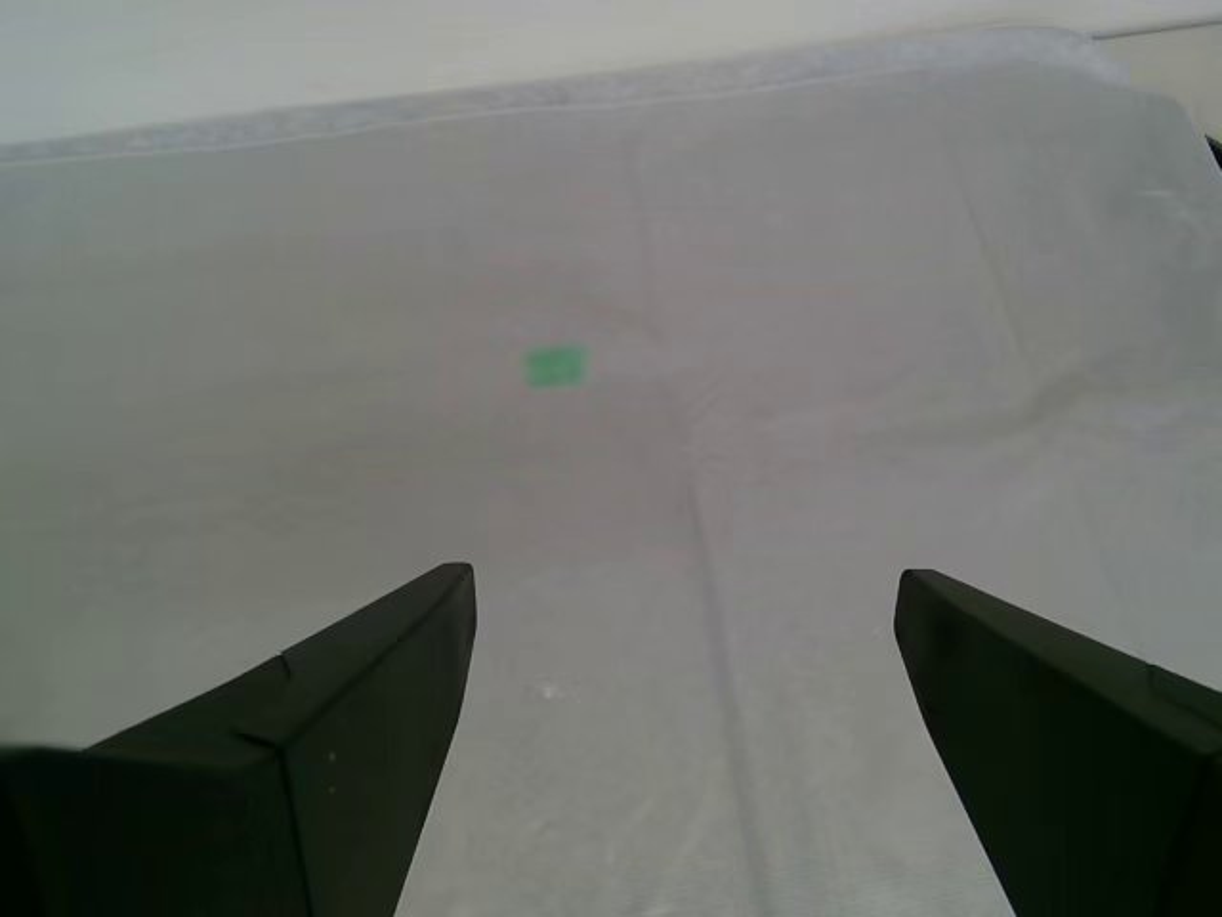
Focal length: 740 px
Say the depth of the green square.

About 35.0 cm.

